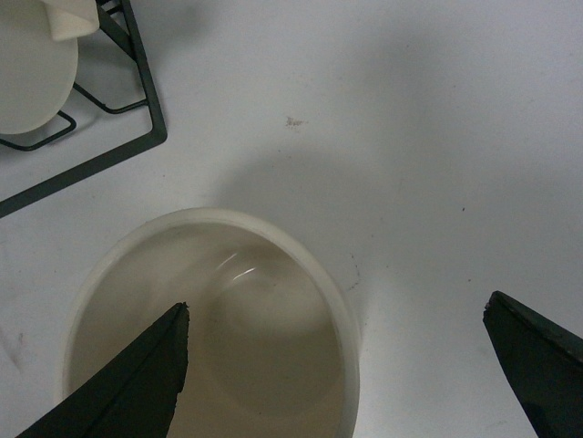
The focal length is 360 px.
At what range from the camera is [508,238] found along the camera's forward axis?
0.562 feet

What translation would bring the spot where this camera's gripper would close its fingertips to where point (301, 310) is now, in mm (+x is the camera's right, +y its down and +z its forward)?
(-3, 22, 84)

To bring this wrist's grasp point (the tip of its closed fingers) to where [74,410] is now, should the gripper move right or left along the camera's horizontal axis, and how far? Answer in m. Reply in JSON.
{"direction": "left", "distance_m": 0.048}

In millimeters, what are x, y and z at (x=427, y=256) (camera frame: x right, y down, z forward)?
(66, 16, 177)

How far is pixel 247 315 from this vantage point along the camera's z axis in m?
0.189

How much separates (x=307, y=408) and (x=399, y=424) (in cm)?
4.3

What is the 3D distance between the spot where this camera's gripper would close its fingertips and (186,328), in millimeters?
38

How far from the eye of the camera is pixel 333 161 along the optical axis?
19.7cm

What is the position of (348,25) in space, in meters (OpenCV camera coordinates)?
(0.033, -0.116, 0.211)

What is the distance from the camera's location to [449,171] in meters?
0.183

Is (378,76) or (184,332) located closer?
(184,332)

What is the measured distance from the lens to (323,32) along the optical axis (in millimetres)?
214

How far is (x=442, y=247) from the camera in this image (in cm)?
17.7

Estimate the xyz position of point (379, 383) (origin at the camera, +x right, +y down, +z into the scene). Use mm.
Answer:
(41, 76, 171)

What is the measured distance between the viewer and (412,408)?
166 mm

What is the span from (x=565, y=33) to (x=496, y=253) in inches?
4.72

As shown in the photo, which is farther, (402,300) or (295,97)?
(295,97)

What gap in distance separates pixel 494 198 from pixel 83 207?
23.5cm

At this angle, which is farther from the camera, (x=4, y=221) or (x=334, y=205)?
(x=4, y=221)

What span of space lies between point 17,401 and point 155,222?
181 mm

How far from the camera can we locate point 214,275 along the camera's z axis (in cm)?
19.0

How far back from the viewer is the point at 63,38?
0.496ft

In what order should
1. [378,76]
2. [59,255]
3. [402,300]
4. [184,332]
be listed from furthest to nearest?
[59,255] → [378,76] → [402,300] → [184,332]

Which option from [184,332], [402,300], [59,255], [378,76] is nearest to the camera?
[184,332]

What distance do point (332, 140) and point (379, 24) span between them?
75 mm

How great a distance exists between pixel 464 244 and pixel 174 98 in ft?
0.618

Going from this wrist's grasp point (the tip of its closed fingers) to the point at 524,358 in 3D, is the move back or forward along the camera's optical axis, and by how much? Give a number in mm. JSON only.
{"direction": "back", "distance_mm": 18}
